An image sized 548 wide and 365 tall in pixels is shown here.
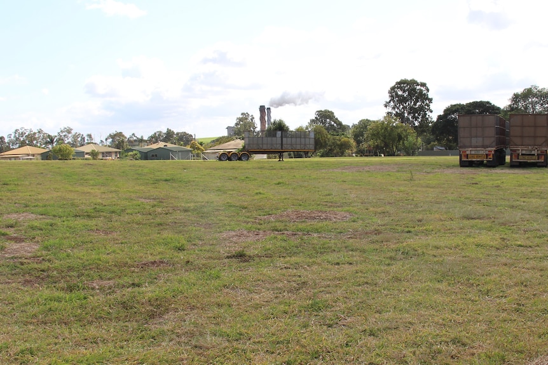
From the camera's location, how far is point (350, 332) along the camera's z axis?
12.7 ft

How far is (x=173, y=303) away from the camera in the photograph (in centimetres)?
455

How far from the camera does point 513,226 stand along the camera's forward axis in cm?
810

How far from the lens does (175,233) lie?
24.7 ft

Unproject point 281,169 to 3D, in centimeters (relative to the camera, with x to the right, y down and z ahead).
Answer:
(41, -69, 2306)

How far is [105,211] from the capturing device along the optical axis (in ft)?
30.6

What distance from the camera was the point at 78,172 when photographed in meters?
17.5

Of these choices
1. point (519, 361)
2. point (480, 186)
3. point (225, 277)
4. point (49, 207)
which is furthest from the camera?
point (480, 186)

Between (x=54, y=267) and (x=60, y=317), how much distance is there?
1.55 meters

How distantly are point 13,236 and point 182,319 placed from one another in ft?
14.2

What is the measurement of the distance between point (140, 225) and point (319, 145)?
72.9m

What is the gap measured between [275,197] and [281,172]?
8.40m

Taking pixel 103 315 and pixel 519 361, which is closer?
pixel 519 361

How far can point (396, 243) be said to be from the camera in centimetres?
693

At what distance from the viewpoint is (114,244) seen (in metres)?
6.75

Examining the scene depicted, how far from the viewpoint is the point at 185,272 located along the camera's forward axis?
18.0 feet

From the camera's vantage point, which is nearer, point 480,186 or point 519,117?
point 480,186

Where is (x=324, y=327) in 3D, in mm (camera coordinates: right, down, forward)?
(454, 1302, 3996)

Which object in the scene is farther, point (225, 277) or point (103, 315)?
point (225, 277)

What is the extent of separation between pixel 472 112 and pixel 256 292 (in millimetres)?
80999

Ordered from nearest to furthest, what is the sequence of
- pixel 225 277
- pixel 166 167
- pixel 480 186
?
pixel 225 277 < pixel 480 186 < pixel 166 167

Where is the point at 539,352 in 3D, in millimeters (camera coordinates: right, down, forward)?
(2083, 1337, 3492)

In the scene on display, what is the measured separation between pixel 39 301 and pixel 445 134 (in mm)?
82930
